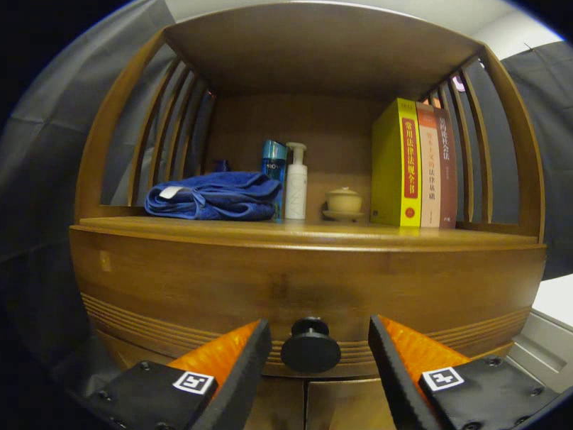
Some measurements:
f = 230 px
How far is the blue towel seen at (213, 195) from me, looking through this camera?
Roughly 28.3 cm.
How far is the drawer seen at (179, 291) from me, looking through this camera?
Roughly 17.3 cm.
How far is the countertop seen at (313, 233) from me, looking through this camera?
Roughly 17.6 cm.
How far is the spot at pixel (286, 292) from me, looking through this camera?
Roughly 16.6 cm.
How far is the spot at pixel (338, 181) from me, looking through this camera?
Roughly 54.6 cm.
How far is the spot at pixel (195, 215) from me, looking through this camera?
Roughly 28.2 cm.
